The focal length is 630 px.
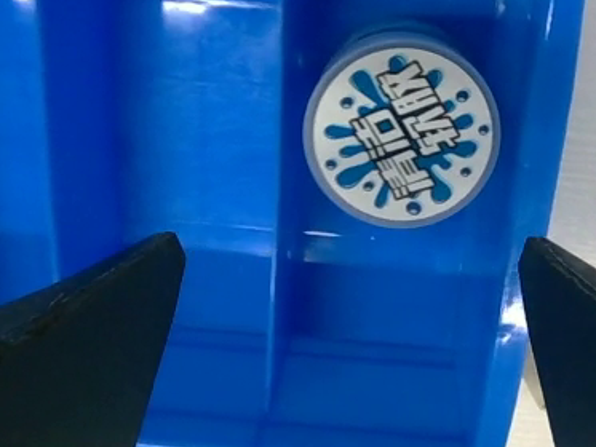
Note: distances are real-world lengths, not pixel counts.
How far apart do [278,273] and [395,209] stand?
0.237ft

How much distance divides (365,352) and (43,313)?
216mm

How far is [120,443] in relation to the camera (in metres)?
0.125

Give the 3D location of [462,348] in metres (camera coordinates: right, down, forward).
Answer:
(0.073, 0.056, 0.278)

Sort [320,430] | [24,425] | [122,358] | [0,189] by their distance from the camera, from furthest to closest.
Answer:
[0,189] > [320,430] > [122,358] > [24,425]

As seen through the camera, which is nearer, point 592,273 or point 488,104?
point 592,273

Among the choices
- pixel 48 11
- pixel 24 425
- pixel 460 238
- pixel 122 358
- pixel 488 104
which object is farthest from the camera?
pixel 460 238

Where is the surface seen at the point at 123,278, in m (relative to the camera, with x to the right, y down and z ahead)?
(-0.032, 0.010, 0.124)

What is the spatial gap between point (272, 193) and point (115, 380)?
0.171 meters

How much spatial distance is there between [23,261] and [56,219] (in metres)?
0.086

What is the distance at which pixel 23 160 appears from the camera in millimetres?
297

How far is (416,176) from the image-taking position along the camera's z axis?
203mm

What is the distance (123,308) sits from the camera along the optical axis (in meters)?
0.124

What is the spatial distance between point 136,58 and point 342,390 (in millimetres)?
167

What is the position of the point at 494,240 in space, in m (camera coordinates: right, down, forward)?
(0.071, 0.006, 0.223)

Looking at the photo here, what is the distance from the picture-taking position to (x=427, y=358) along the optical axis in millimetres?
295

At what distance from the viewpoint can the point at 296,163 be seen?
26.1 cm

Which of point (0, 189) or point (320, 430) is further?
point (0, 189)

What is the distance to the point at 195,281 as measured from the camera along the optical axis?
30.9 centimetres

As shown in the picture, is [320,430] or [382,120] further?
[320,430]

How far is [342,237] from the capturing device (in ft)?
0.954

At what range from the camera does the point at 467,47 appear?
249 millimetres
